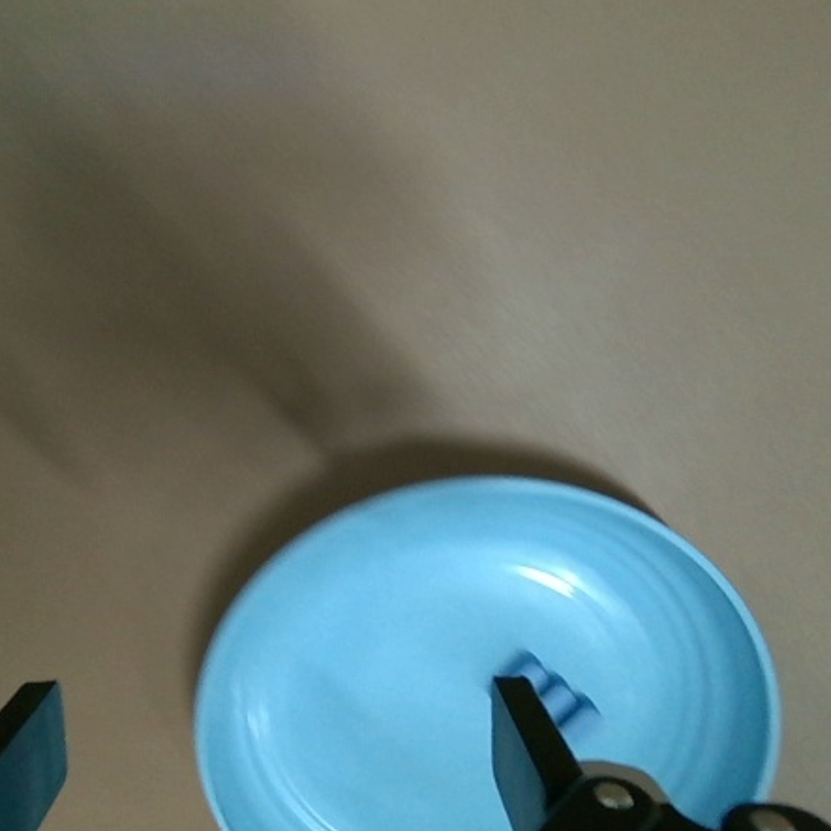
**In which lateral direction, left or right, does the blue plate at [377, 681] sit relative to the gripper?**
right

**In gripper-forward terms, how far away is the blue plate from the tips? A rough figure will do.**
9 cm

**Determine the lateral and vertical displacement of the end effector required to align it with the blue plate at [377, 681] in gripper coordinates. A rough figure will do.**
3 cm right, then 5 cm down

